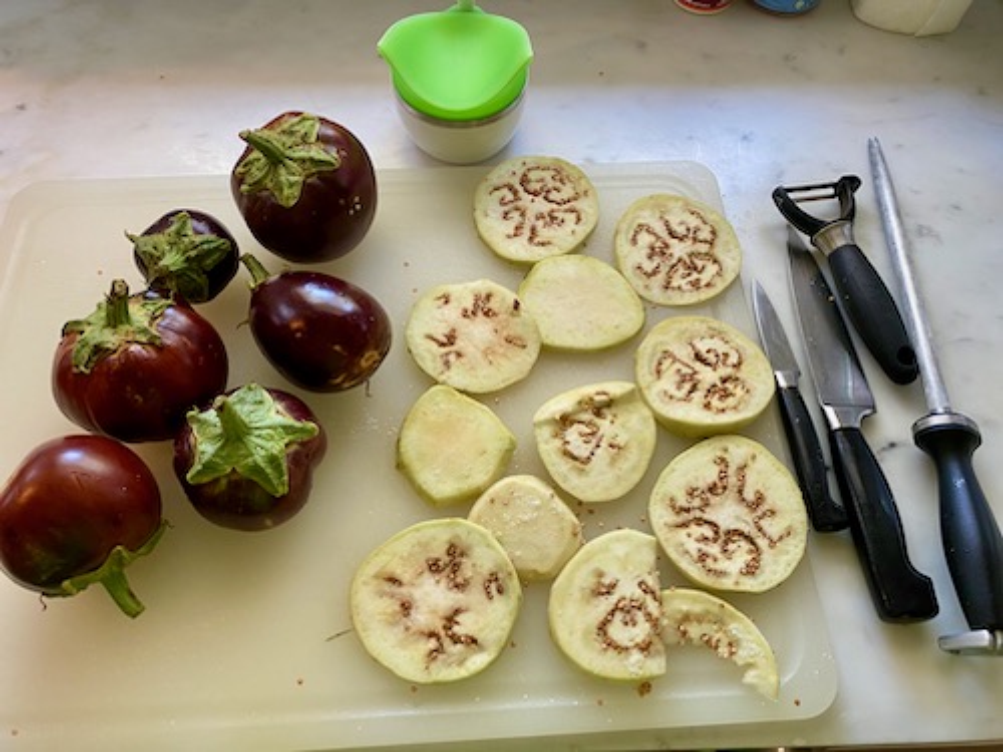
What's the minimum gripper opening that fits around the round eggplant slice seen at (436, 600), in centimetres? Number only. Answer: 10.3
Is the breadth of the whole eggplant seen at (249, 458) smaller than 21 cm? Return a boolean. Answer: True
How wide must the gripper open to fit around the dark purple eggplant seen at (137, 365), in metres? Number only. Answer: 0.107
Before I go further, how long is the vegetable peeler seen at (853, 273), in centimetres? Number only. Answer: 15.5
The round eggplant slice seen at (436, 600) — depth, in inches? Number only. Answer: 35.2
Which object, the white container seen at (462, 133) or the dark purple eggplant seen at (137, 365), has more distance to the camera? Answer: white container
